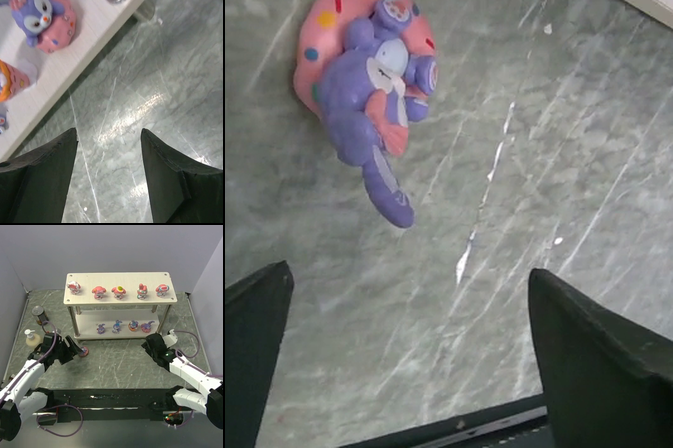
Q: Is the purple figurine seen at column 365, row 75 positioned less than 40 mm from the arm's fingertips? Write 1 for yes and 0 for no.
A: 0
